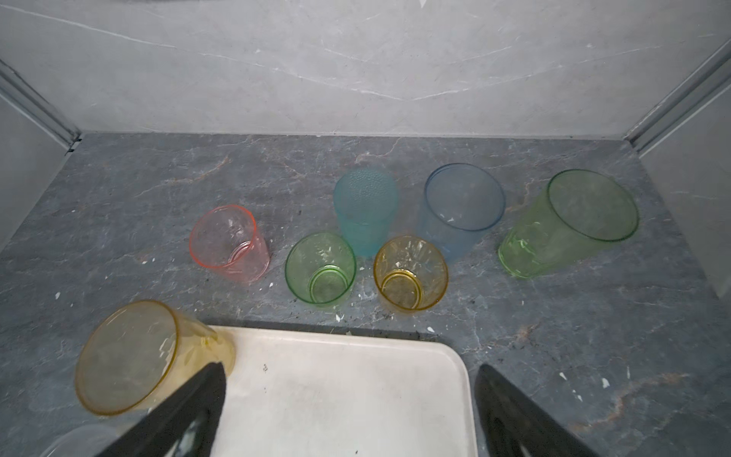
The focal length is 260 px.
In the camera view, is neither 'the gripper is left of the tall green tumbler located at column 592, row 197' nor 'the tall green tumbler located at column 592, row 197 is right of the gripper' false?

yes

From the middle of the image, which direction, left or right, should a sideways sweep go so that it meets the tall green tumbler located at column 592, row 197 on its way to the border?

right

